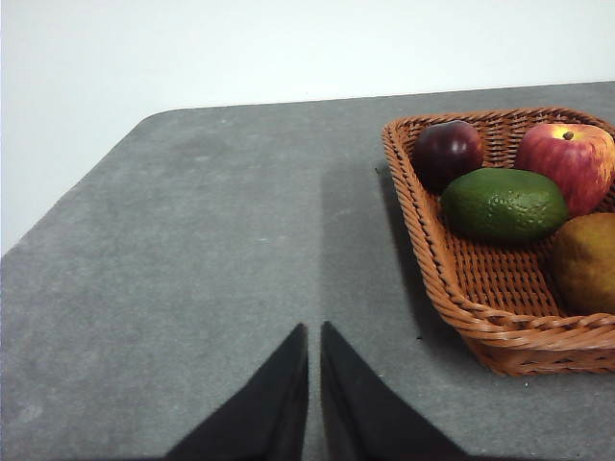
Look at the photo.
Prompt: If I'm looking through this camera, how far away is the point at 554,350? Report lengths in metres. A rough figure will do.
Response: 0.19 m

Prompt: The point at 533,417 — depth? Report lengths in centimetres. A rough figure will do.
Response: 22 cm

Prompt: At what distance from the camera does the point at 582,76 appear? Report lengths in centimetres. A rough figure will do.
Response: 70 cm

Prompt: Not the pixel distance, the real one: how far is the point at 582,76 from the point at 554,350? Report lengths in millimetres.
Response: 668 mm

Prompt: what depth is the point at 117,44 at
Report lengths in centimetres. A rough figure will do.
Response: 66 cm

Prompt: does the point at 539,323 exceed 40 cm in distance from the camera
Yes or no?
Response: no

